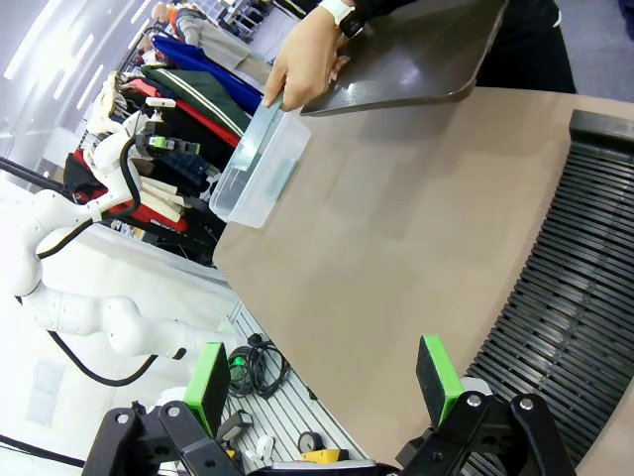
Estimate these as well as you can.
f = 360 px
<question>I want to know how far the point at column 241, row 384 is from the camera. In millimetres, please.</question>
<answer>About 927 millimetres.</answer>
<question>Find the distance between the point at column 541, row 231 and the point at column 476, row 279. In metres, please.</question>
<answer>About 0.108 metres.</answer>
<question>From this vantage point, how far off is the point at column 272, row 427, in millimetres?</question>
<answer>About 801 millimetres.</answer>
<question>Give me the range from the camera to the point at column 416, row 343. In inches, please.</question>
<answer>About 18.4 inches.</answer>
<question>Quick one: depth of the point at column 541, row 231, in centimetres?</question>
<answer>About 36.7 centimetres.</answer>
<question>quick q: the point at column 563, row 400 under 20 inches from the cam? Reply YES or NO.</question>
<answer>YES.</answer>
